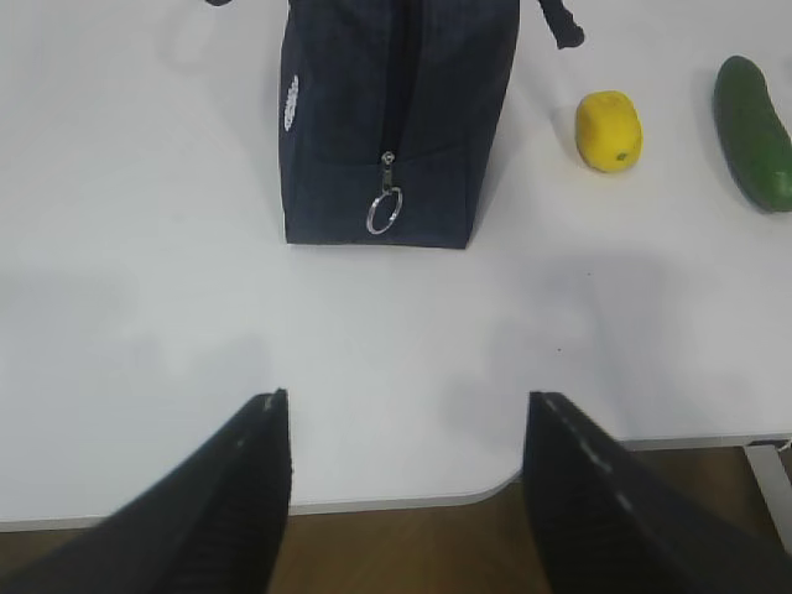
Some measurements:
**Question:** which of the lemon at column 610, row 129 and the rounded notch at column 495, row 486 does the camera see from farther away
**Answer:** lemon

**Question:** With the gripper opened to 0.06 meters, will the lemon at column 610, row 129 fit between the fingers? Write 1 for yes and 0 for no.
**Answer:** 1

**Question:** Estimate how far from the lens the cucumber at column 754, row 118 is. Report lengths in m.
**Answer:** 0.484

